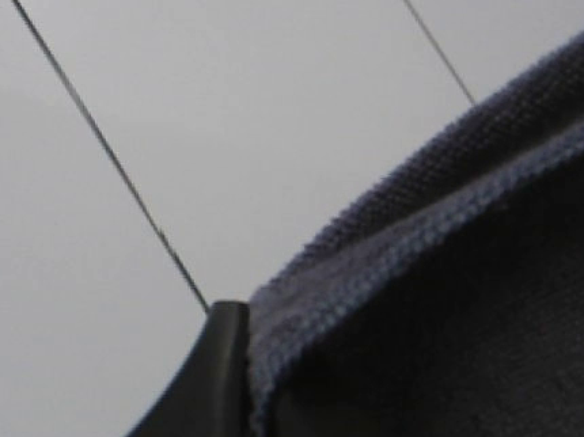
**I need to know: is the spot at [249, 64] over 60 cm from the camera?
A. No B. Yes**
B

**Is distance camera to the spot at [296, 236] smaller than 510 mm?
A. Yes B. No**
B

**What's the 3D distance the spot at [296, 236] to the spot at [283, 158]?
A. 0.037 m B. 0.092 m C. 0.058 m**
B

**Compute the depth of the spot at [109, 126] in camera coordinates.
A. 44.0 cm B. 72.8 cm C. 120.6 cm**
B

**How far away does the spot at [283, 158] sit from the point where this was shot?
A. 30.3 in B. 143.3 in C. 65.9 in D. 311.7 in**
A

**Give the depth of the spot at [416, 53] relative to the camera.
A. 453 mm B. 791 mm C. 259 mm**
B

